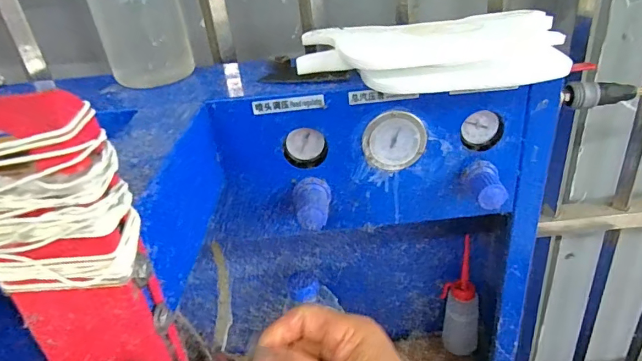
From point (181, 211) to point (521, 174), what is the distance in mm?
314

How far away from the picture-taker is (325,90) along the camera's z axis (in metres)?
0.373

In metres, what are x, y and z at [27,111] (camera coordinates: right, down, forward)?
(-0.114, -0.027, 0.179)

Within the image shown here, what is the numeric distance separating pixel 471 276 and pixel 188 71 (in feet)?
1.460

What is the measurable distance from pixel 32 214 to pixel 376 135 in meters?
0.265

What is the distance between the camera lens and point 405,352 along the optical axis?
0.637m

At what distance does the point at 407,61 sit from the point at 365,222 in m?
0.164

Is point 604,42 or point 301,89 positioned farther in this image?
point 604,42

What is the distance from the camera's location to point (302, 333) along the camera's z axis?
0.946ft

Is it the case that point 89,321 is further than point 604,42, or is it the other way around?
point 604,42

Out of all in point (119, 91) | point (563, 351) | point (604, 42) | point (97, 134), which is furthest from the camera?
point (563, 351)

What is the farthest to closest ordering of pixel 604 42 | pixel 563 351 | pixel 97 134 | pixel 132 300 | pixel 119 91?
pixel 563 351
pixel 604 42
pixel 119 91
pixel 132 300
pixel 97 134

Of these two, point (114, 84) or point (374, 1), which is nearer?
point (114, 84)

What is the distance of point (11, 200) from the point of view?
0.638 feet

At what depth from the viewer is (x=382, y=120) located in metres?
0.384

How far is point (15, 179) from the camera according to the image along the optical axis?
0.617 ft

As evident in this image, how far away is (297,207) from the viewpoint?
430mm

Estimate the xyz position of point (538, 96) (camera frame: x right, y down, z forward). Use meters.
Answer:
(0.195, -0.076, 0.378)

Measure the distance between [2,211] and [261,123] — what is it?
21.6 centimetres

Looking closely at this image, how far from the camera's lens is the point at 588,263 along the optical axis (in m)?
0.665

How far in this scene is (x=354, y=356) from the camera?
266 millimetres

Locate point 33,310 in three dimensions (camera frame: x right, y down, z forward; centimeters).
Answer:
(-14.0, 6.3, 22.6)

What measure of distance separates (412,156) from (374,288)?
0.945 ft
